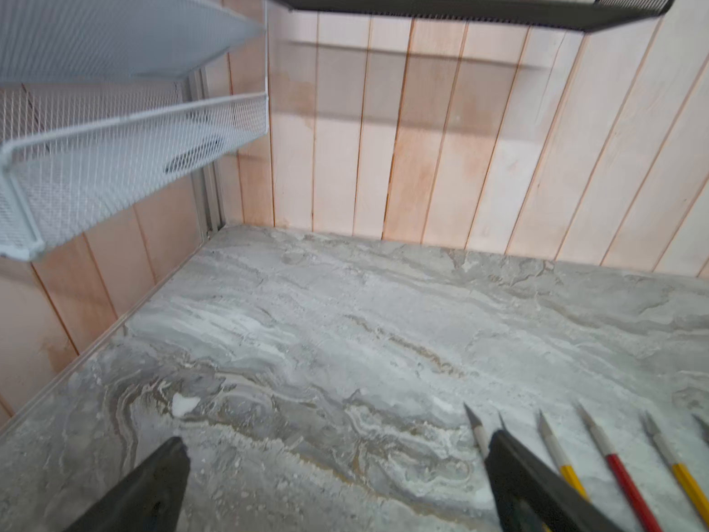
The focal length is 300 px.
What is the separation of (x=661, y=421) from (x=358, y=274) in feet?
0.980

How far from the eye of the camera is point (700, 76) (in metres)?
0.395

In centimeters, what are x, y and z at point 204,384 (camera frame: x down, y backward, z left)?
(9.1, -24.1, 12.3)

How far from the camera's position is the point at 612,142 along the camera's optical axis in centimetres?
43.2

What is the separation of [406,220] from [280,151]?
0.730 ft

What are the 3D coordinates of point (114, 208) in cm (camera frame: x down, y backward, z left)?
(-3.2, -17.4, 14.3)

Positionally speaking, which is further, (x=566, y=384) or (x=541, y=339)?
(x=541, y=339)

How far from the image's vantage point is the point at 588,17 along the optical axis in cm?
28.0

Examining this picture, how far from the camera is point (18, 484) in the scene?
171mm

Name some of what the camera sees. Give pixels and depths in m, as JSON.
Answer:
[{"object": "knives", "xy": [617, 464], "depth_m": 0.219}]

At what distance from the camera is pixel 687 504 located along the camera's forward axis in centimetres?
20.7

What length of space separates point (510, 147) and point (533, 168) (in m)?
0.046

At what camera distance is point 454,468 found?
0.682 ft

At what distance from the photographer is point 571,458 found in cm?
22.3

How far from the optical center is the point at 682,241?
47.8 cm

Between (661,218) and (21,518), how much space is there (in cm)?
72.8

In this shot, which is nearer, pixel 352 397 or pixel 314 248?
pixel 352 397

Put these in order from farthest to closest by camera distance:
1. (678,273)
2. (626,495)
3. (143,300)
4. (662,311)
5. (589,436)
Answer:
1. (678,273)
2. (662,311)
3. (143,300)
4. (589,436)
5. (626,495)
